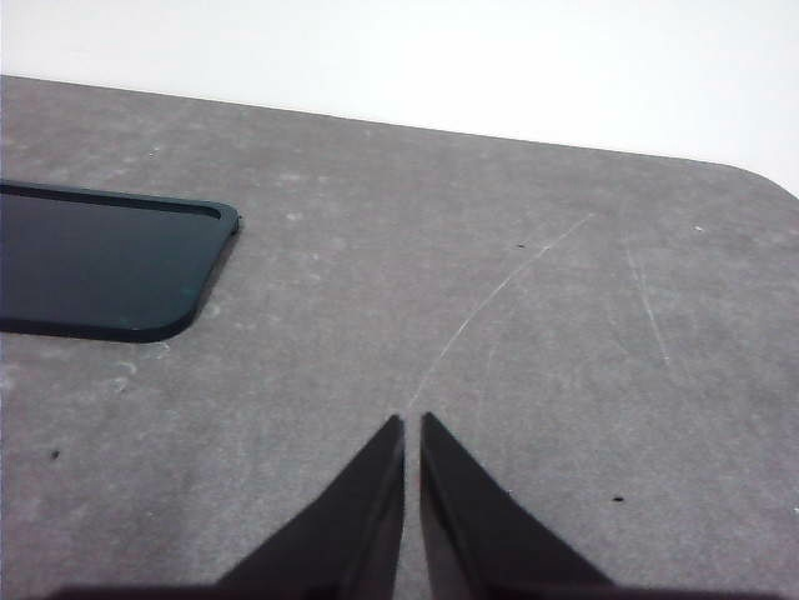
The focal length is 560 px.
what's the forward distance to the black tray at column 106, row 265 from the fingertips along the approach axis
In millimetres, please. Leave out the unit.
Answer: 234
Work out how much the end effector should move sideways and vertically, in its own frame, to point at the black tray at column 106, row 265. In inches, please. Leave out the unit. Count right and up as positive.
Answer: (-7.5, -1.5)
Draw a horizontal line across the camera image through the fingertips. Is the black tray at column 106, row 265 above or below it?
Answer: above
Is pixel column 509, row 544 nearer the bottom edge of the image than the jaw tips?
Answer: yes
